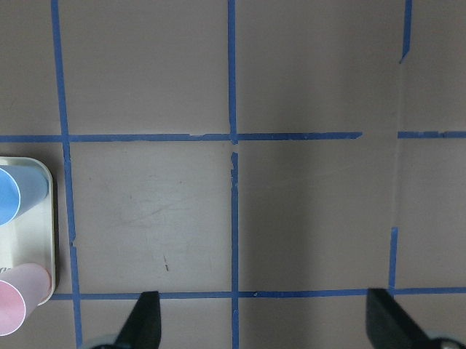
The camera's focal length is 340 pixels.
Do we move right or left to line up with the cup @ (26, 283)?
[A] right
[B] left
[B]
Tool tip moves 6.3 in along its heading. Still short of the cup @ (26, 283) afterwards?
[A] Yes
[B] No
[A]
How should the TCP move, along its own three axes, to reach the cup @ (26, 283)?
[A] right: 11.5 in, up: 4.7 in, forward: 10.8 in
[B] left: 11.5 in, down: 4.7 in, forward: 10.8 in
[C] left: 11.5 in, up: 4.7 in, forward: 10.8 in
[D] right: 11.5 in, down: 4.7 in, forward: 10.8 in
[B]
